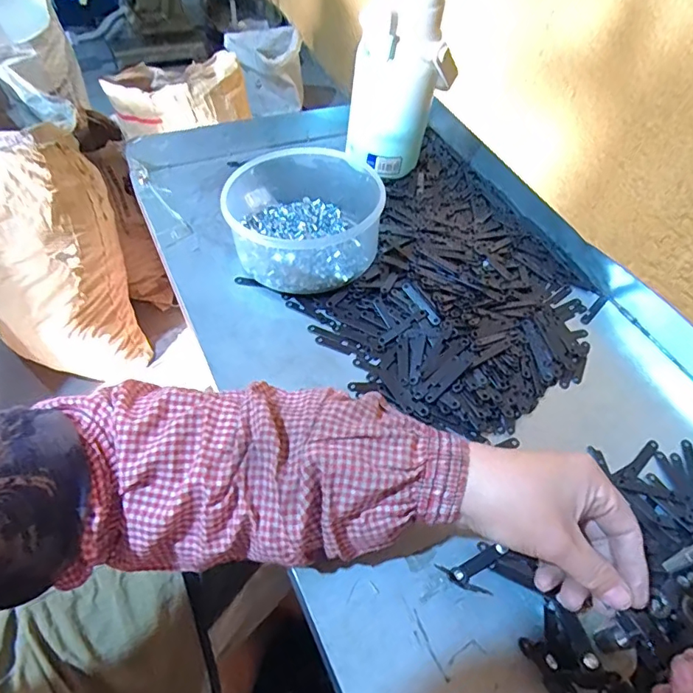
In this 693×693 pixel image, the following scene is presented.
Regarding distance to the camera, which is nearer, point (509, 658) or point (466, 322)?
point (509, 658)

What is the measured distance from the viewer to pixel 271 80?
201.1cm

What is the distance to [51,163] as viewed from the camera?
973 millimetres

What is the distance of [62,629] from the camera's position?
0.428 metres

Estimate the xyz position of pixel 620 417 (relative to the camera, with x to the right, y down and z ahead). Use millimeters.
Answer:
(235, 61, 427)

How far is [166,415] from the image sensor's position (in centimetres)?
30.1

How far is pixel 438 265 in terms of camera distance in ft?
1.604

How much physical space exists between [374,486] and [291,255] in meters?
0.266

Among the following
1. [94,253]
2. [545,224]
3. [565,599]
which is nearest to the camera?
[565,599]

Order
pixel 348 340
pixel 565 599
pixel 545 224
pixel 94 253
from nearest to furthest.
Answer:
pixel 565 599 < pixel 348 340 < pixel 545 224 < pixel 94 253

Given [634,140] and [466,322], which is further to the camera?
[634,140]

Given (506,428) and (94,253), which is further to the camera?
(94,253)

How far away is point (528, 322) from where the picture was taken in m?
0.465

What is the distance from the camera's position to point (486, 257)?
508mm

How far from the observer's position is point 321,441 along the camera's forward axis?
0.278 m

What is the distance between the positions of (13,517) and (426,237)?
419 mm

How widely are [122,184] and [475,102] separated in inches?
46.81

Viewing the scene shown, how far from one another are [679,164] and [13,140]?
1.353 metres

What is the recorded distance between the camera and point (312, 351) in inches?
17.23

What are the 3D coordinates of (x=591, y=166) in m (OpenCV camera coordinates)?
(0.658, -0.482, 1.335)

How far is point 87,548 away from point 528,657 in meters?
0.267

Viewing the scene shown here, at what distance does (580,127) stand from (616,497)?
130.5 centimetres

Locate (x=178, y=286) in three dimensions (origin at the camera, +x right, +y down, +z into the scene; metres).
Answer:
(-0.159, -0.057, 0.471)
